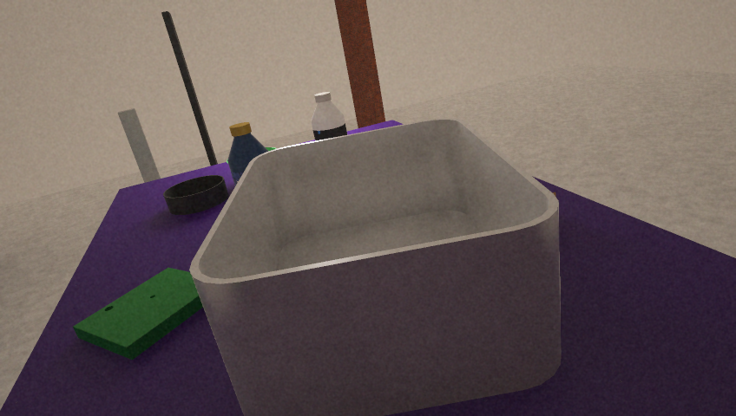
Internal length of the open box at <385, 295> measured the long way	329 mm
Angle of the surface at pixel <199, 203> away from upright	1 degree
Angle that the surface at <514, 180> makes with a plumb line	0 degrees
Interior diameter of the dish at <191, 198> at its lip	108 mm
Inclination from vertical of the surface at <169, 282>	90 degrees
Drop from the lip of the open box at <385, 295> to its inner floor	129 mm
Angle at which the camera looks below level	23 degrees
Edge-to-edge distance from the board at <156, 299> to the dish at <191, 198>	241 mm
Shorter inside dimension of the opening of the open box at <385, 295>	257 mm
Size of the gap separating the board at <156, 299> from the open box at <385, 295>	56 mm
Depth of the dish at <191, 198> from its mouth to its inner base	30 mm
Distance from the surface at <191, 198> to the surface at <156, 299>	323 mm
